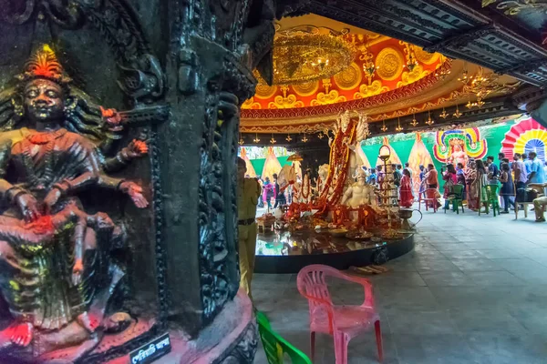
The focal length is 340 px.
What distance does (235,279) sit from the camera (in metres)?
1.57

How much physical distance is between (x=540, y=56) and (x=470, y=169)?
352 inches

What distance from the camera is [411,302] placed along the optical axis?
11.7 feet

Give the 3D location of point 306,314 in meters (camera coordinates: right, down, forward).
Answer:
(0.33, 1.31, 3.39)

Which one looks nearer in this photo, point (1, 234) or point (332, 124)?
point (1, 234)

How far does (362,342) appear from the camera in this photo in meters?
2.77

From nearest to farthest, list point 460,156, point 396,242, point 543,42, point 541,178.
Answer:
point 543,42
point 396,242
point 541,178
point 460,156

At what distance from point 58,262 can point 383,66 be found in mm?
8049

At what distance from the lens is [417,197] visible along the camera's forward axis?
16.3m

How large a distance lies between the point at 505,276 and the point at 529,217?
256 inches

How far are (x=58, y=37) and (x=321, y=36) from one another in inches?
199

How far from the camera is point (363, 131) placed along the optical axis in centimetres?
759

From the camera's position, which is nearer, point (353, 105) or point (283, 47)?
point (283, 47)

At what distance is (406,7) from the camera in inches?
121

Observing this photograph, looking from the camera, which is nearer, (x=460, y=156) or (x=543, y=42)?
(x=543, y=42)

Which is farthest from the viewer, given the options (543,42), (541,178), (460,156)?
(460,156)

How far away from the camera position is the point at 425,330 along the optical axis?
9.57ft

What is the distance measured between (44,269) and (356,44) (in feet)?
25.3

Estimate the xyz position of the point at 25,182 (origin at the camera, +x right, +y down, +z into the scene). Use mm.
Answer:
(-831, 2, 1146)

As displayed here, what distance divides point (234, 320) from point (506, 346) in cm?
237

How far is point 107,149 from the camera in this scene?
1254 millimetres

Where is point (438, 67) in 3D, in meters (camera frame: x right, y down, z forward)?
(3.15, -2.19, 6.56)

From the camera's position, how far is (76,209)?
3.78 feet
